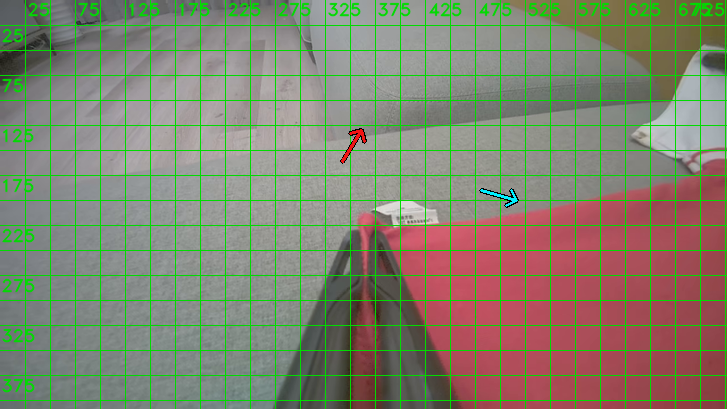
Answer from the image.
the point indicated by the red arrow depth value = 44.7 centimeters
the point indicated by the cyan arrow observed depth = 17.4 centimeters
